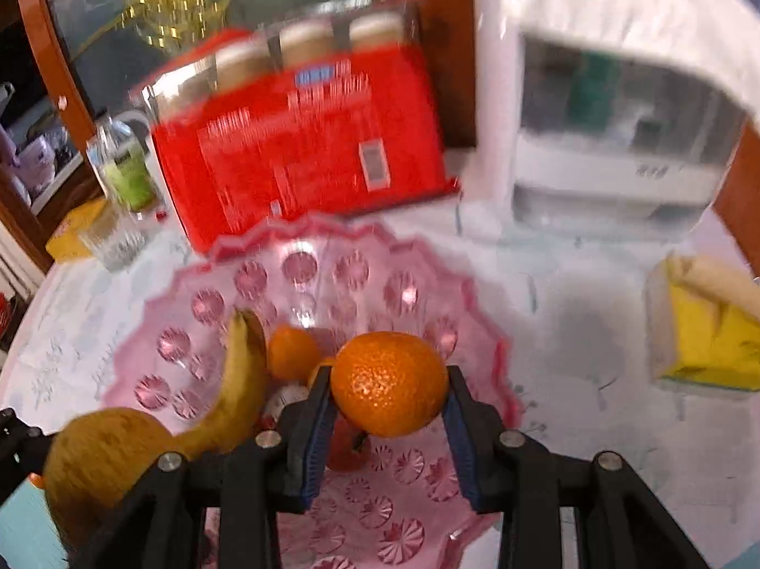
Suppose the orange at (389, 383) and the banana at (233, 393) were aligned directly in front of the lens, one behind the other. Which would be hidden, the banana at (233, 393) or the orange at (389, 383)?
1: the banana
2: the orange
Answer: 1
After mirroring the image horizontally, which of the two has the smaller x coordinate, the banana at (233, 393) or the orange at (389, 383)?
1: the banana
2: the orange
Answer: 2
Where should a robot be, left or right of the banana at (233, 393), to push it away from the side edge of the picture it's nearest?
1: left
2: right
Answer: 1
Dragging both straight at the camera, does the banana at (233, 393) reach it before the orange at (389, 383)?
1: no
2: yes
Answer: 1
